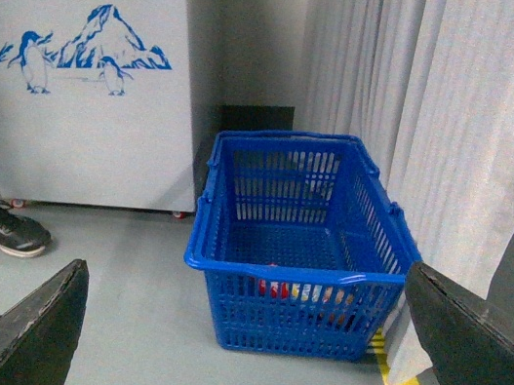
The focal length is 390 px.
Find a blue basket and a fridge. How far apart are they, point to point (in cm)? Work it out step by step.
Blue basket: pixel (299, 243), depth ≈ 89.1 cm
Fridge: pixel (76, 77), depth ≈ 85.2 cm
Difference across the image ≈ 62.2 cm
Depth difference = 89.1 − 85.2 = 3.9 cm
Straight-line distance = √(difference across the image² + depth difference²) = √(62.2² + 3.9²) = 62.3 cm
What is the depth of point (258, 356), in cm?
69.9
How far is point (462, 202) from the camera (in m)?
0.462
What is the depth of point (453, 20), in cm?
44.9
